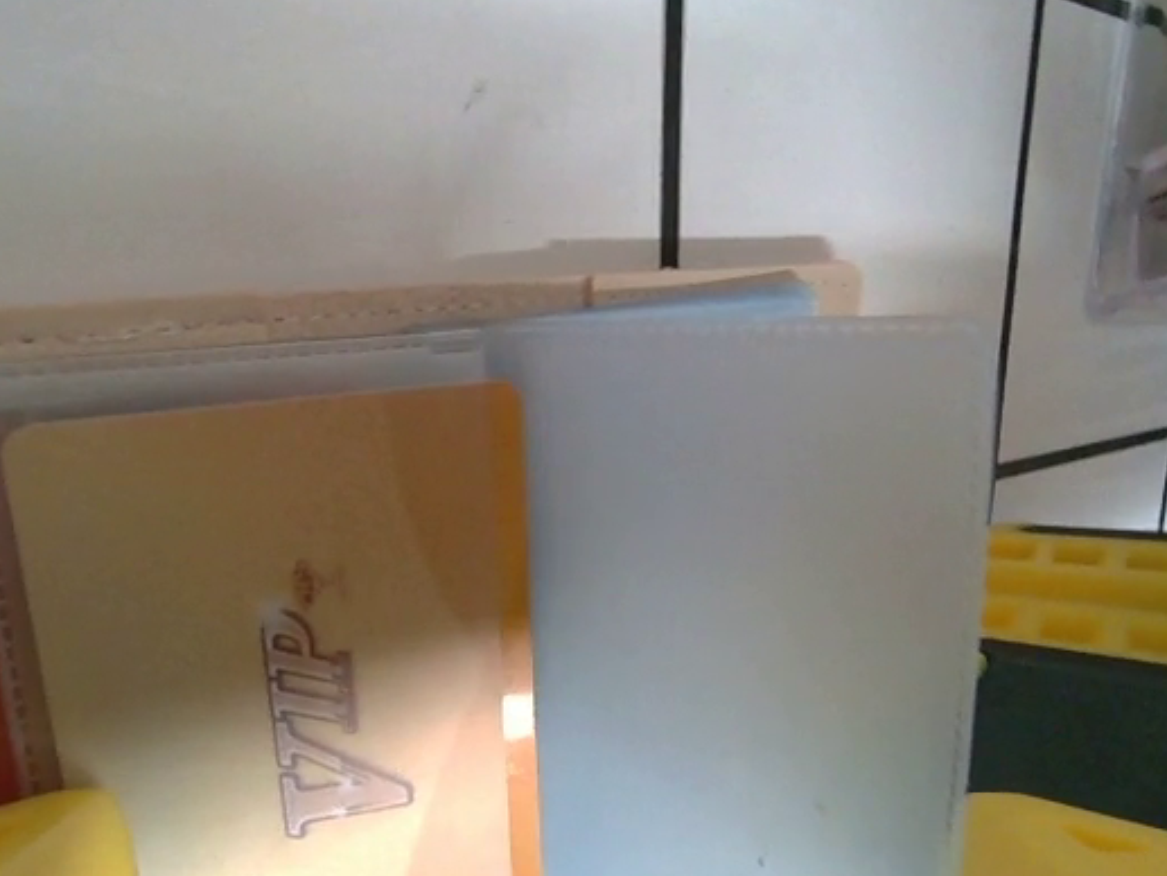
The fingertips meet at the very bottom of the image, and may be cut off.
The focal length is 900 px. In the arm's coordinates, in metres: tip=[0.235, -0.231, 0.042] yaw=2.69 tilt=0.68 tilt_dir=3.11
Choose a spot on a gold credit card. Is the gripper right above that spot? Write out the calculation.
Gold credit card: at (260, 707)
Going straight down, the gripper lands at: (436, 758)
Offset right in the image ≈ -0.021 m
Offset up in the image ≈ 0.012 m
Image right, in the arm's axes = (cos(yaw), sin(yaw)) = (cos(2.69), sin(2.69)) = (-0.900, 0.436)
Image up, in the arm's axes = (-sin(yaw), cos(yaw)) = (-0.436, -0.900)
Move = offset right × image right + offset up × image up = -0.021 × (-0.900, 0.436) + 0.012 × (-0.436, -0.900) = (0.014, -0.020) m
Goal = tip + move = (0.235, -0.231) + (0.014, -0.020) = (0.249, -0.251) m
Distance to move = √(0.014² + (-0.020)²) = 0.024 m
Lined up (within 0.02 m)? 0.024 ≥ 0.02, so no
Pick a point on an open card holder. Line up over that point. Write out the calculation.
Open card holder: at (260, 319)
Going straight down, the gripper lands at: (436, 758)
Offset right in the image ≈ -0.016 m
Offset up in the image ≈ 0.053 m
Image right, in the arm's axes = (cos(yaw), sin(yaw)) = (cos(2.69), sin(2.69)) = (-0.900, 0.436)
Image up, in the arm's axes = (-sin(yaw), cos(yaw)) = (-0.436, -0.900)
Move = offset right × image right + offset up × image up = -0.016 × (-0.900, 0.436) + 0.053 × (-0.436, -0.900) = (-0.009, -0.055) m
Goal = tip + move = (0.235, -0.231) + (-0.009, -0.055) = (0.226, -0.286) m
Distance to move = √((-0.009)² + (-0.055)²) = 0.056 m
Lined up to begin with (within 0.02 m)? 0.056 ≥ 0.02, so no
